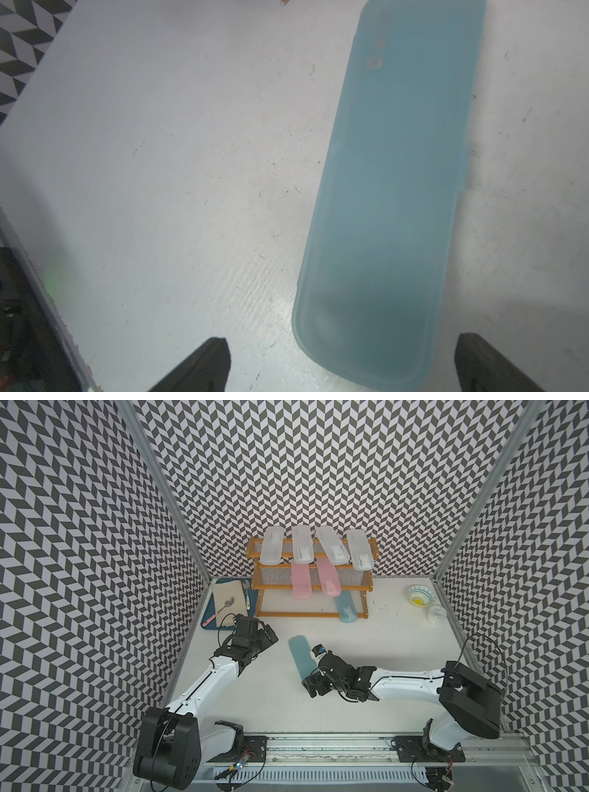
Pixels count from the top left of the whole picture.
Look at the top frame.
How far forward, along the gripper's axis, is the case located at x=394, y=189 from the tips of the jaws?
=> About 0.069 m along the axis.
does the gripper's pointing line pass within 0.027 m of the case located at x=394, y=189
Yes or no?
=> No
